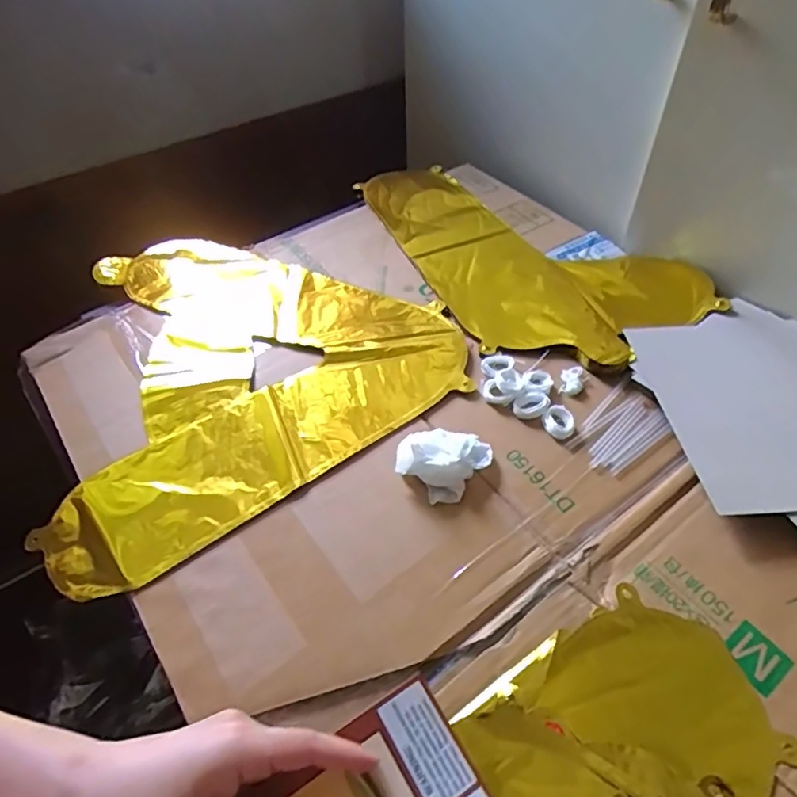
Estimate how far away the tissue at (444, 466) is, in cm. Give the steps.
Edges: (396, 459), (493, 459)
Physical span: about 7.3 cm
Span in pixels = 493 - 396 = 97 px
Focal length: about 580 px
Distance from the camera = focal length * physical span / span in pixels = 580 * 7.3 / 97 = 43.6 cm
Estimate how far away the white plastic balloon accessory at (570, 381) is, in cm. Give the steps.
Edges: (571, 367), (571, 397)
Physical span: about 2.6 cm
Span in pixels = 397 - 367 = 30 px
Distance from the camera = focal length * physical span / span in pixels = 580 * 2.6 / 30 = 50.3 cm
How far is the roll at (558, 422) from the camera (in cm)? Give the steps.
Edges: (558, 404), (558, 440)
Physical span: about 2.9 cm
Span in pixels = 440 - 404 = 36 px
Distance from the camera = focal length * physical span / span in pixels = 580 * 2.9 / 36 = 46.7 cm
